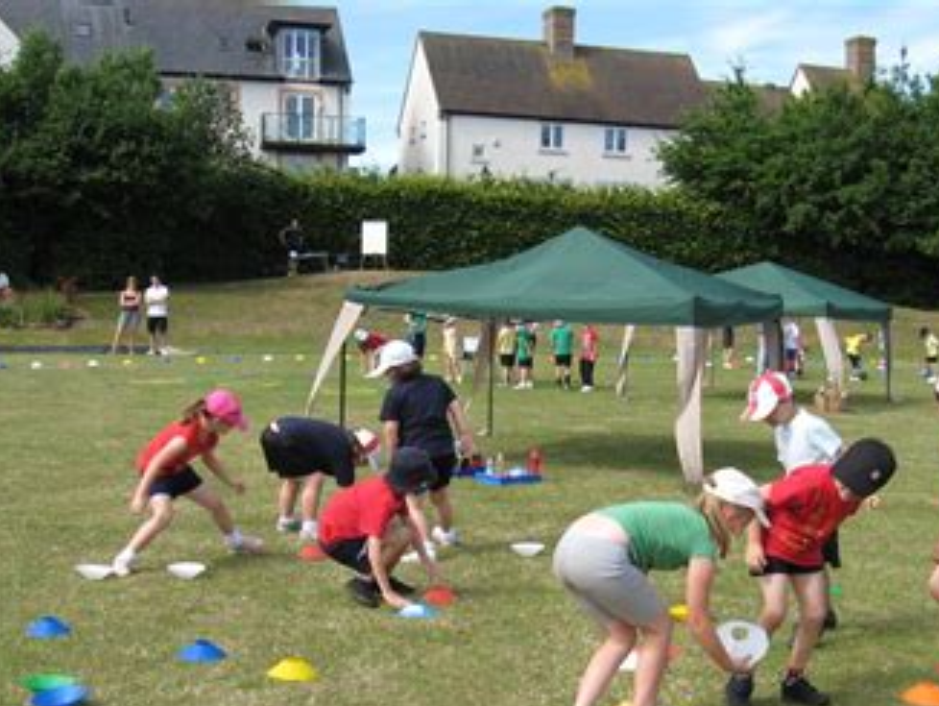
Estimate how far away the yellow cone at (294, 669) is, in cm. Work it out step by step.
Endpoints: (266, 673), (317, 673)
Physical span ≈ 26.0 cm
Span in the image = 317 − 266 = 51 px
Focal length ≈ 1360 px
Distance = focal length × physical span ÷ span in the image = 1360 × 26.0 ÷ 51 = 693.3 cm
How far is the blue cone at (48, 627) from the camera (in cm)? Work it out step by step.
Endpoints: (25, 629), (70, 625)
Physical span ≈ 25.5 cm
Span in the image = √((70 − 25)² + (629 − 625)²) = 45 px
Distance = focal length × physical span ÷ span in the image = 1360 × 25.5 ÷ 45 = 770.7 cm
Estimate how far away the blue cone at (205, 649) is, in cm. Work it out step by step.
Endpoints: (178, 652), (226, 653)
Physical span ≈ 25.6 cm
Span in the image = √((226 − 178)² + (653 − 652)²) = 48 px
Distance = focal length × physical span ÷ span in the image = 1360 × 25.6 ÷ 48 = 725.3 cm
